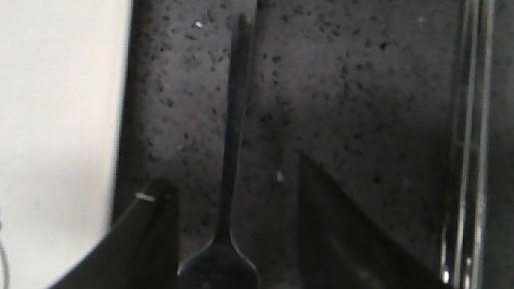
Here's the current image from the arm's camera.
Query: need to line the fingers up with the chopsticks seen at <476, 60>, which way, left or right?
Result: right
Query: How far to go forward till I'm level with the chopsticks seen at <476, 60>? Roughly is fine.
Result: 6 centimeters
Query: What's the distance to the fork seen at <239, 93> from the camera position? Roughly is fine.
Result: 17 centimeters
